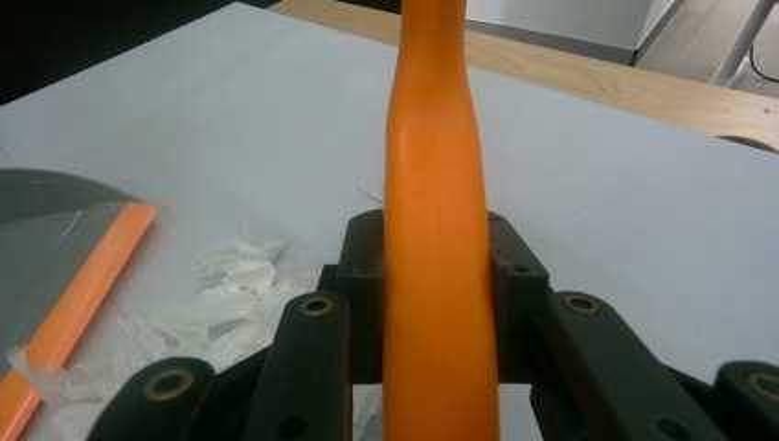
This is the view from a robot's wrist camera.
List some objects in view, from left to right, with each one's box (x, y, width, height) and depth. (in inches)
1. gray orange dustpan: [0, 169, 156, 272]; 9.3 in
2. crumpled white tissue: [9, 228, 307, 211]; 7.8 in

